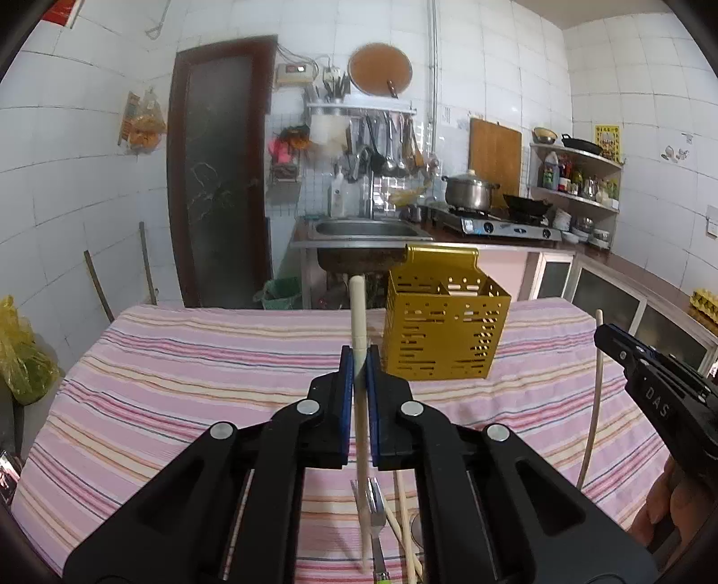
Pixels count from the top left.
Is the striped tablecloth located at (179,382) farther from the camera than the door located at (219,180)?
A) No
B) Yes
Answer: A
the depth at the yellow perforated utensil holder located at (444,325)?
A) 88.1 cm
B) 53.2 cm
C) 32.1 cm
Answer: C
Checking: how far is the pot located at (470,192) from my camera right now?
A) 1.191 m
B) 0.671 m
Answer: A
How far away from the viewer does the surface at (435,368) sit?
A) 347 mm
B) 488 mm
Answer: A
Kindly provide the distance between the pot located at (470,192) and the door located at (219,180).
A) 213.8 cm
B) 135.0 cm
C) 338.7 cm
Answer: B
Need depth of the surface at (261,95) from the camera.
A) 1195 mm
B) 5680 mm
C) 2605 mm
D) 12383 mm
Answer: A
